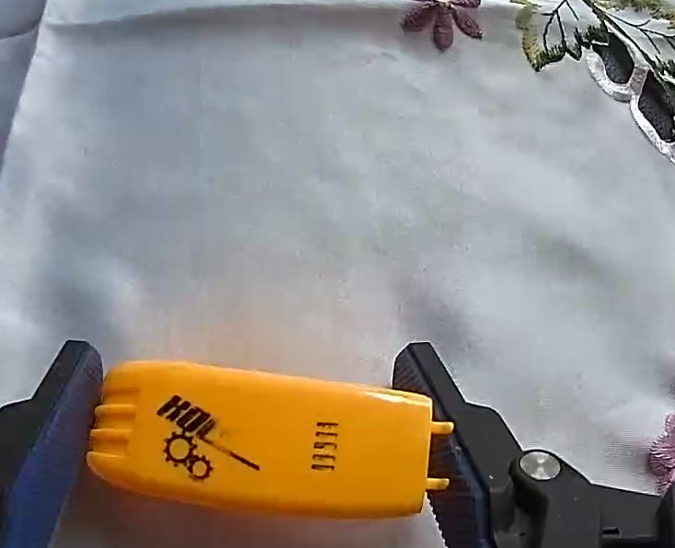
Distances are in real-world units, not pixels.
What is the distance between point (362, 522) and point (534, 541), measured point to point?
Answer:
~5.4 centimetres.
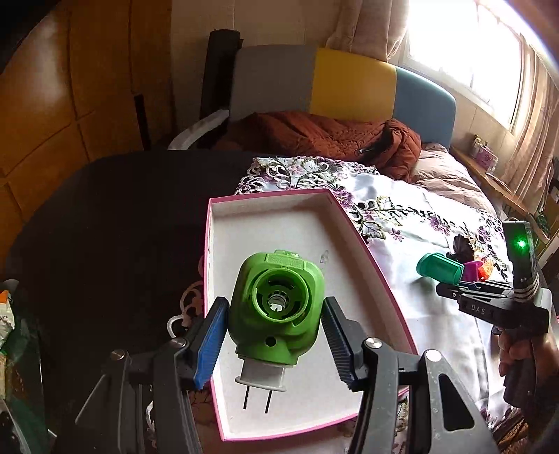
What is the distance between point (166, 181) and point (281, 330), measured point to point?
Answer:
~41.3 centimetres.
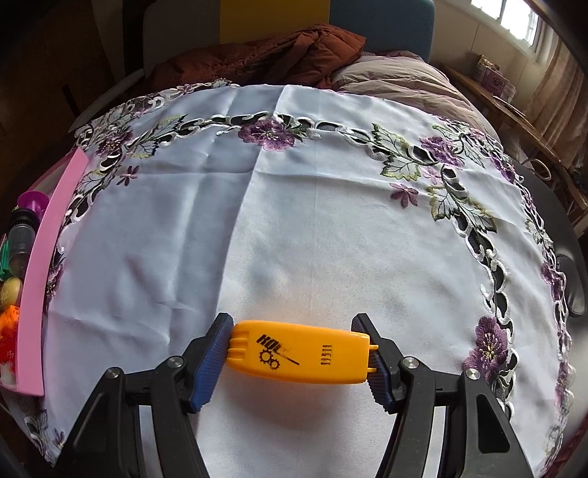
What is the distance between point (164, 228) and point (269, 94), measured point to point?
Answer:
~23.2 centimetres.
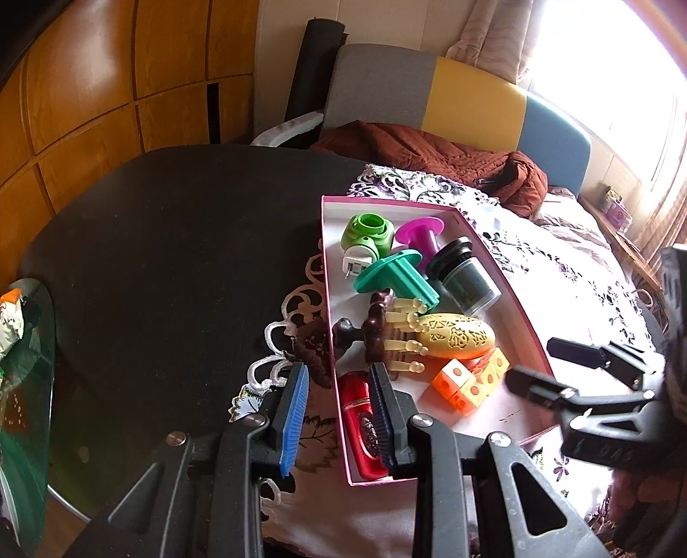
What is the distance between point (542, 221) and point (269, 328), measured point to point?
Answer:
~78.8 centimetres.
